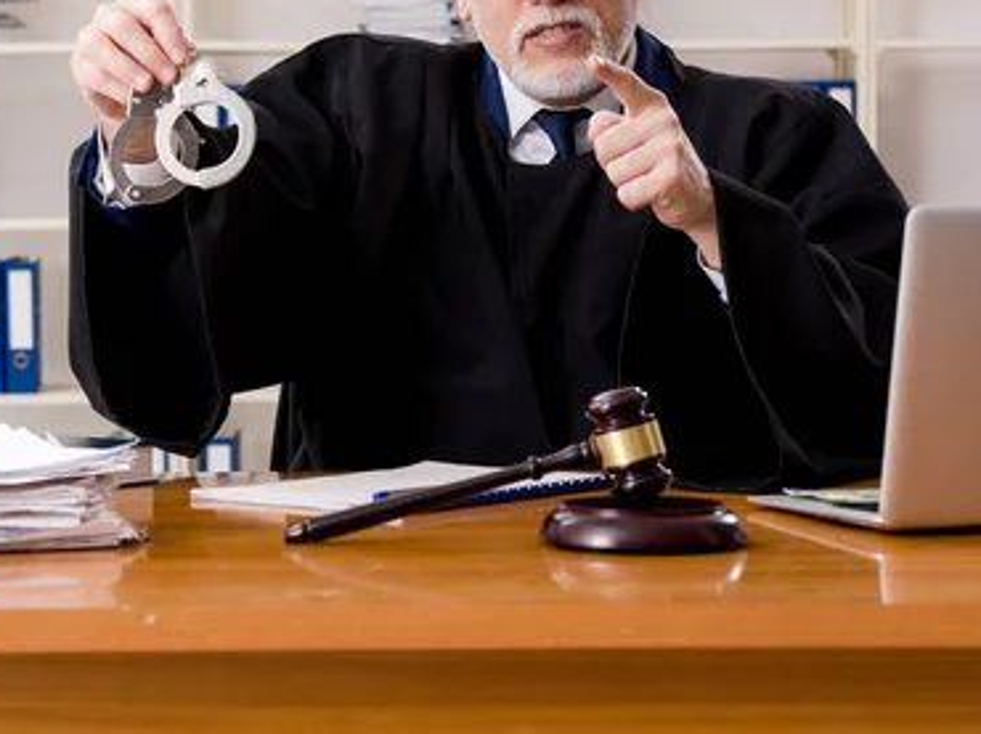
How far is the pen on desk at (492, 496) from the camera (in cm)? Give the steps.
Opposite edges: (373, 501), (607, 479)
True size ≈ 19.4 cm
Apparent size = √((607 - 373)² + (501 - 479)²) = 235 px
Focal length ≈ 1970 px
Distance from the camera = focal length · true size / apparent size = 1970 · 19.4 / 235 = 162.6 cm
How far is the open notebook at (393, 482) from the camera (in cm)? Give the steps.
Opposite edges: (190, 503), (598, 472)
True size ≈ 34.5 cm
Apparent size = √((598 - 190)² + (503 - 472)²) = 409 px
Distance from the camera = focal length · true size / apparent size = 1970 · 34.5 / 409 = 166.2 cm
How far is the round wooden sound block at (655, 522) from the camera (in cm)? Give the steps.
Opposite edges: (541, 525), (743, 525)
True size ≈ 13.8 cm
Apparent size = 743 - 541 = 202 px
Distance from the camera = focal length · true size / apparent size = 1970 · 13.8 / 202 = 134.6 cm
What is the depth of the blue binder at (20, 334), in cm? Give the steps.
Opposite edges: (21, 257), (21, 394)
True size ≈ 30.5 cm
Apparent size = 394 - 257 = 137 px
Distance from the camera = focal length · true size / apparent size = 1970 · 30.5 / 137 = 438.6 cm
